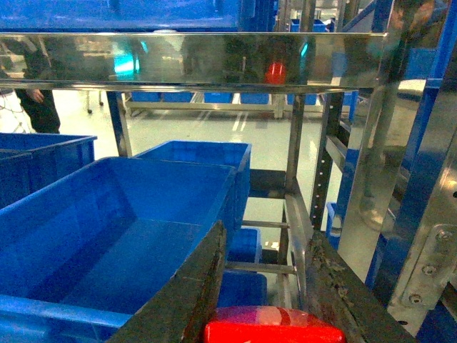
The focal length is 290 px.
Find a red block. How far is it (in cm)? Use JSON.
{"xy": [273, 324], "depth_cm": 6.6}
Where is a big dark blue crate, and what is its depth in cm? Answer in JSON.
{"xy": [108, 229], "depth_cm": 67.4}
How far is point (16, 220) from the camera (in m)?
0.443
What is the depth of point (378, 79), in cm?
21.2
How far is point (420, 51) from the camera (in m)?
0.202
